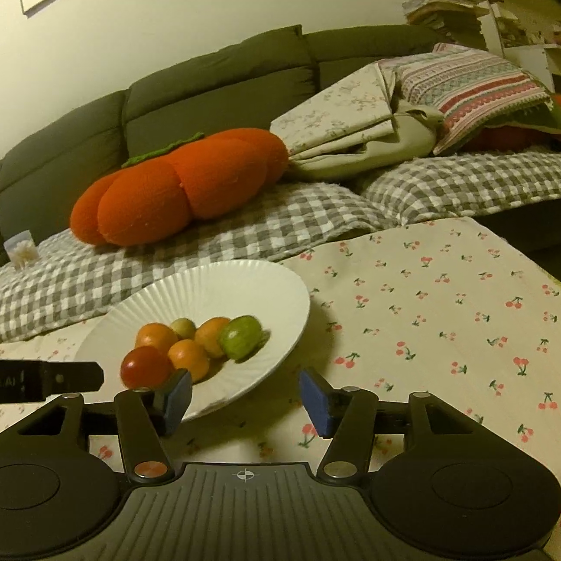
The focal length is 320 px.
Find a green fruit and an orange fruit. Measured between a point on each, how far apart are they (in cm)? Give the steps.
Green fruit: pixel (242, 335), depth ≈ 22.8 cm
Orange fruit: pixel (186, 354), depth ≈ 23.2 cm
Difference across the image ≈ 4.3 cm
Depth difference = 23.2 − 22.8 = 0.4 cm
Distance = √(difference across the image² + depth difference²) = √(4.3² + 0.4²) = 4.3 cm
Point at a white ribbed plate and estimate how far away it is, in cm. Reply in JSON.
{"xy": [268, 292], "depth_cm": 28.3}
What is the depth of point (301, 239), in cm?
36.8
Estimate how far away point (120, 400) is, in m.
0.09
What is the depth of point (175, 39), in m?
0.83
